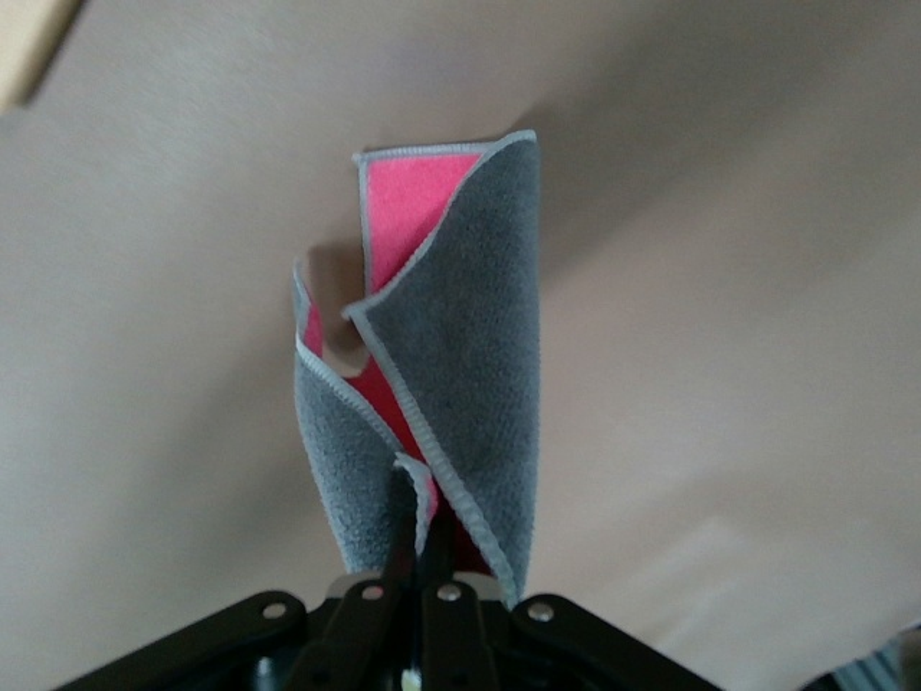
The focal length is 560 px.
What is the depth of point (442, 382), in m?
0.198
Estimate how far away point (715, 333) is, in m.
0.365
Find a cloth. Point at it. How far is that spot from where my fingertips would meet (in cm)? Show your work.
Where the fingertips would meet: pixel (427, 550), depth ≈ 16.4 cm
Cloth: pixel (439, 409), depth ≈ 18.7 cm
Forward = object depth − fingertip depth = 18.7 − 16.4 = 2.3 cm
Right of the fingertips ≈ 0.3 cm
Down from the fingertips ≈ -3.9 cm
Distance = √(forward² + right² + down²) = √(2.3² + 0.3² + (-3.9)²) = 4.5 cm
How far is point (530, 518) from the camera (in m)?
0.174
